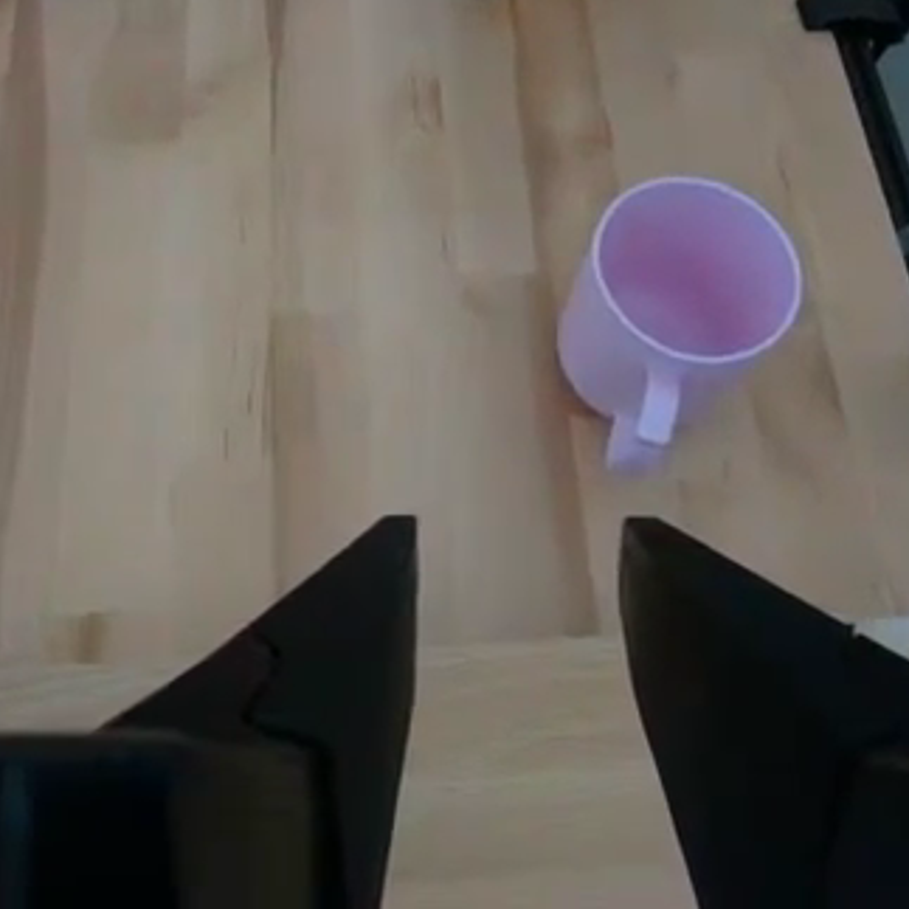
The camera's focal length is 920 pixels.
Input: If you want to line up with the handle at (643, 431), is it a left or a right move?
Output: right
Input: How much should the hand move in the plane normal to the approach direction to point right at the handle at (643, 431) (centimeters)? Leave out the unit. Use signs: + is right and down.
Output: (6.5, 7.3)
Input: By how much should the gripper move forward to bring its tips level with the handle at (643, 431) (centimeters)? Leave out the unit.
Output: 23.2
